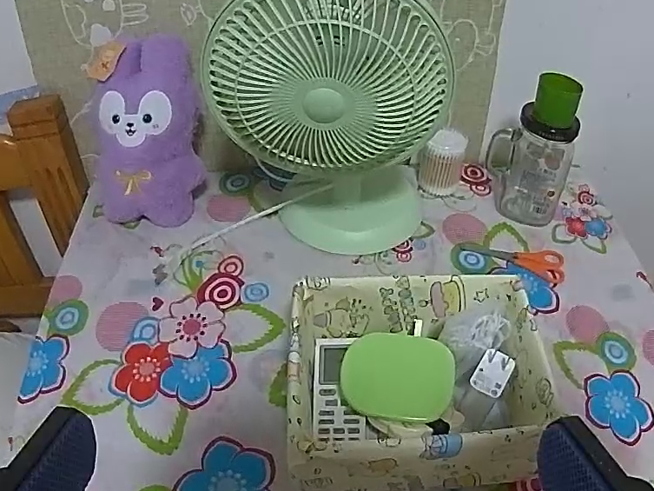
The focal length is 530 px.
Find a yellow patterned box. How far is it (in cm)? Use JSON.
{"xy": [328, 308], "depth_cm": 45.8}
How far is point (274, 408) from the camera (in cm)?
46.4
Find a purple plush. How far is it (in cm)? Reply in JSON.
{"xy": [149, 175], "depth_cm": 59.1}
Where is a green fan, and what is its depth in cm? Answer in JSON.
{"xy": [328, 69], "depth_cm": 39.7}
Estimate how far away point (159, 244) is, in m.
0.62
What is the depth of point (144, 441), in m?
0.44
